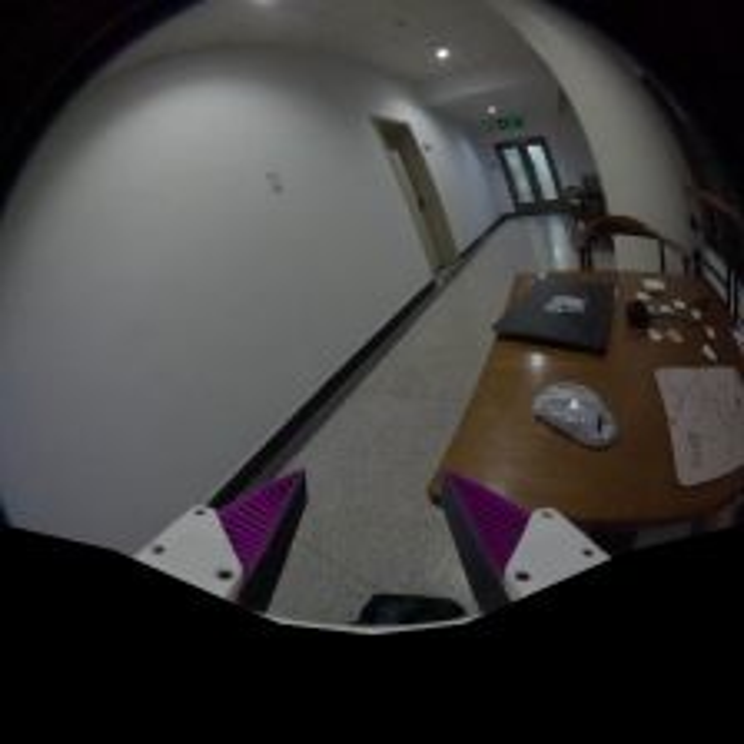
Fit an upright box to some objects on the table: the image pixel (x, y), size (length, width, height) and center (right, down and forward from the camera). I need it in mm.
white computer mouse: [576, 413], [112, 65, 29], [247, 53, 278] mm

